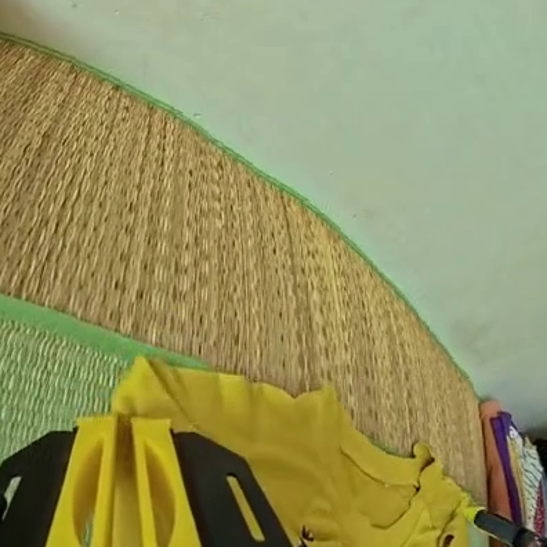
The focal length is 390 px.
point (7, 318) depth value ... 6 inches.
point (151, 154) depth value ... 12 inches.
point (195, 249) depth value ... 11 inches.
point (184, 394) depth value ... 8 inches.
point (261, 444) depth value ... 9 inches.
